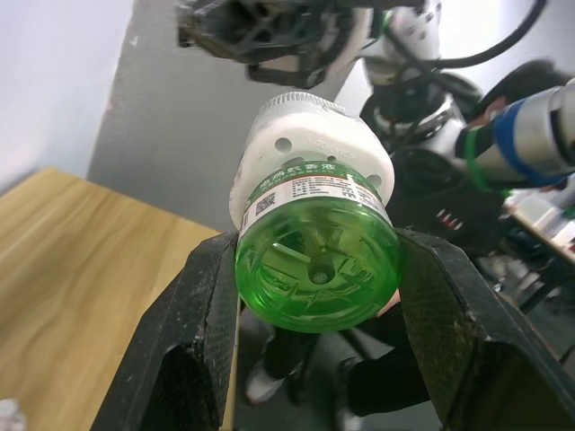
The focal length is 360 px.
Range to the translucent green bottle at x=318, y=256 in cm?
8.8 cm
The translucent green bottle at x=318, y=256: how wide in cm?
3.9 cm
